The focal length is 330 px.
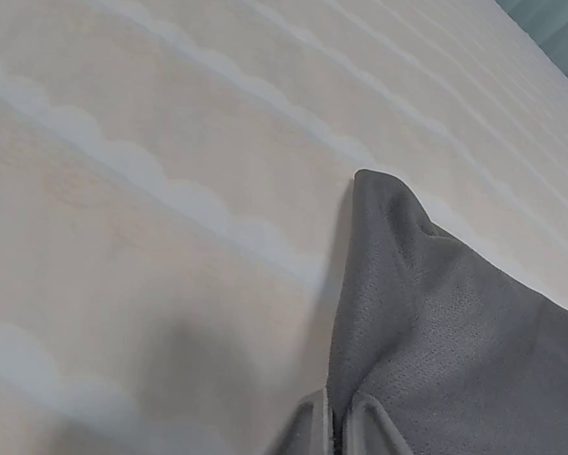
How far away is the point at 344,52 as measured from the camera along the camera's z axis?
22.3 centimetres

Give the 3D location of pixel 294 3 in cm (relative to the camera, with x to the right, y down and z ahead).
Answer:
(0.3, -16.9, 22.6)

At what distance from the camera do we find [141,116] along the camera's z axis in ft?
0.444

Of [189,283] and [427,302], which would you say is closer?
[189,283]

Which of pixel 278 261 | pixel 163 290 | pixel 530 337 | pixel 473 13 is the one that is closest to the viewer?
pixel 163 290

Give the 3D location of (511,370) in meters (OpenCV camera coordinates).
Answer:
(0.121, 0.079, 0.147)

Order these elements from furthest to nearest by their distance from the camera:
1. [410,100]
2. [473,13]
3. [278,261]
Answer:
[473,13]
[410,100]
[278,261]

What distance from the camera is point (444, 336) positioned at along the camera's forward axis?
0.134 m

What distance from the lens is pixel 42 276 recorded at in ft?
0.312

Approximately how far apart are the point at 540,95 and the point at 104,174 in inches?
27.15

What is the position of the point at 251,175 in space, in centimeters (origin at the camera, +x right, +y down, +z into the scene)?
(-1.5, -2.3, 14.6)

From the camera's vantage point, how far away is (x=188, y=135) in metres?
0.141

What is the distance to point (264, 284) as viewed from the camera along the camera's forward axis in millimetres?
126

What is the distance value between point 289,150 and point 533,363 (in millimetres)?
187

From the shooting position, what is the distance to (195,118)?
0.479ft

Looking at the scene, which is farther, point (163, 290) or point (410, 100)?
point (410, 100)

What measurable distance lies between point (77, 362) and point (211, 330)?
0.043 meters

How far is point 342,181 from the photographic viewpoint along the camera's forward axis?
0.167 m

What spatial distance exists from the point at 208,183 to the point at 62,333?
7.6 cm

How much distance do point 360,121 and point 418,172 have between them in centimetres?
4.8

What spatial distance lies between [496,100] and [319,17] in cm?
24.5

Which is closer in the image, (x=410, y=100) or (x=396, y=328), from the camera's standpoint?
(x=396, y=328)

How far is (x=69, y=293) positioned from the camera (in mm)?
97
